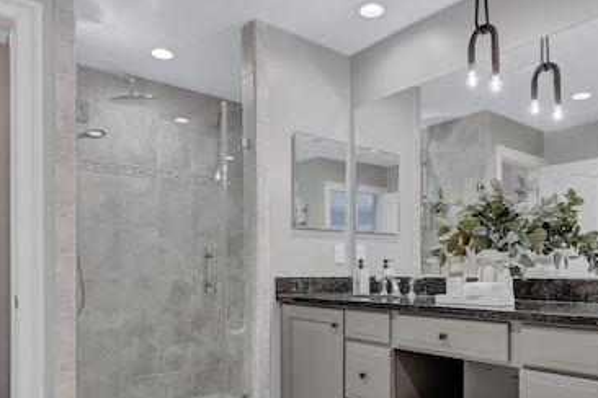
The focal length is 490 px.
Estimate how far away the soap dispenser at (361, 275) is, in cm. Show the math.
Opposite edges: (361, 258), (361, 296)
Actual span ≈ 22.8 cm
Span in pixels = 296 − 258 = 38 px
Distance from the camera = focal length × actual span / span in pixels = 490 × 22.8 / 38 = 294.0 cm
